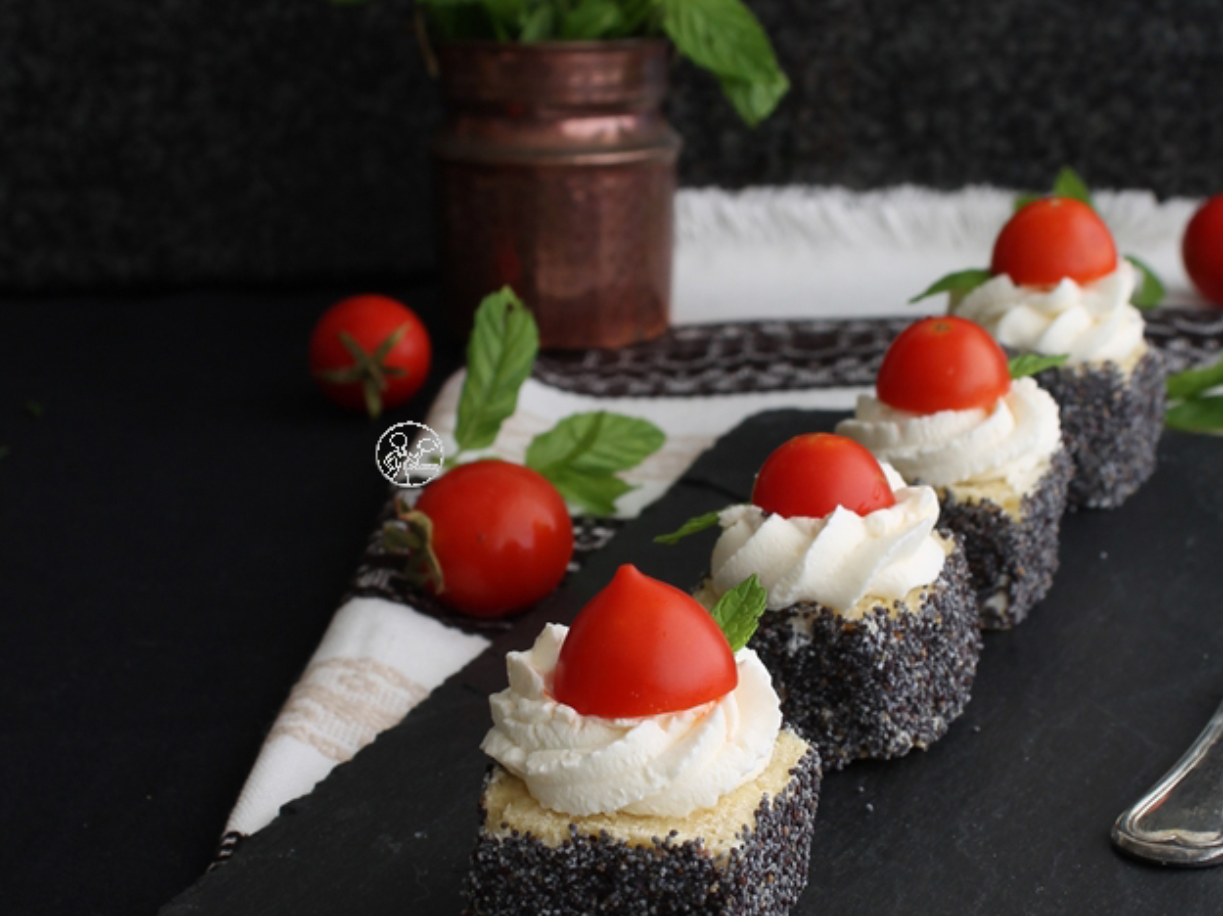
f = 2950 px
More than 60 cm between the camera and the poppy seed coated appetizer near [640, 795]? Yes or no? No
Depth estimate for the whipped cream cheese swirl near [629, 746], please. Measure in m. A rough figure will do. 0.45 m
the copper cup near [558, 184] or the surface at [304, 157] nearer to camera The copper cup near [558, 184]
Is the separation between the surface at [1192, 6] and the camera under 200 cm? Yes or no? Yes
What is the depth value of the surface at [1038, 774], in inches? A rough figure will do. 20 in
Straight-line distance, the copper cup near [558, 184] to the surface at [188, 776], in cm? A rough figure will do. 28 cm
